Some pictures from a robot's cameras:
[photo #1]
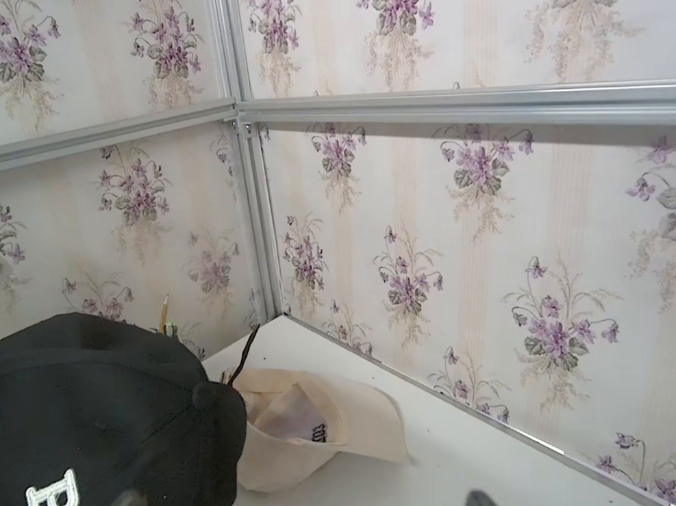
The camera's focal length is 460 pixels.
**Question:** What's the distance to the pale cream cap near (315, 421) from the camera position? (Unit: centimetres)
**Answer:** 62.9 cm

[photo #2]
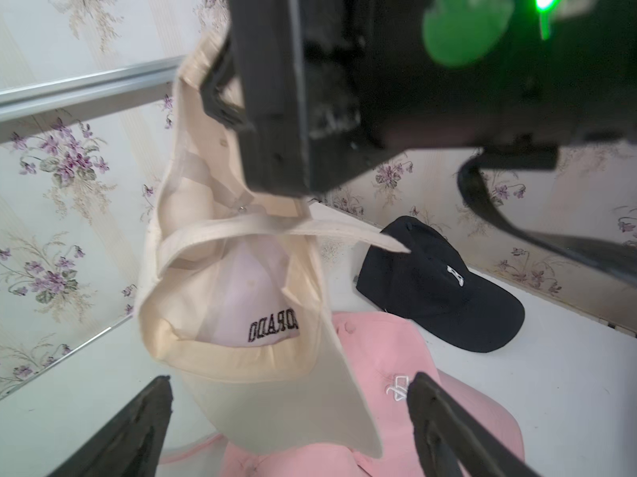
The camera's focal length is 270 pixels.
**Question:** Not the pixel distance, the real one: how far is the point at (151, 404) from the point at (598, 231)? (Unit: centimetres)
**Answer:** 65.6 cm

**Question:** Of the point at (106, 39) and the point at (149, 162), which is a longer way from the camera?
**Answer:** The point at (149, 162)

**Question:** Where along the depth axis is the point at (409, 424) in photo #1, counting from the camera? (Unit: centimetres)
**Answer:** 63.8 cm

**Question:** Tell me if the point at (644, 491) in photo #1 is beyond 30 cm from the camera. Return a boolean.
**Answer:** True

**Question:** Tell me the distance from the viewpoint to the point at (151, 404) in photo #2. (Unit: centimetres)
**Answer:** 7.6 cm

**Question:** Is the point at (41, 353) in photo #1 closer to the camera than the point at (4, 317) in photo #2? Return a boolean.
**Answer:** True

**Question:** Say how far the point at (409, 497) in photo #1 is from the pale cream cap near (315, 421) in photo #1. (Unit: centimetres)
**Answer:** 15.4 cm

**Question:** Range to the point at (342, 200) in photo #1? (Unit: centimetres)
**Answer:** 74.8 cm

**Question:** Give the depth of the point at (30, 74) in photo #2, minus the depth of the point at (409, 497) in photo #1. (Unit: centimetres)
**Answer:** -19.9 cm

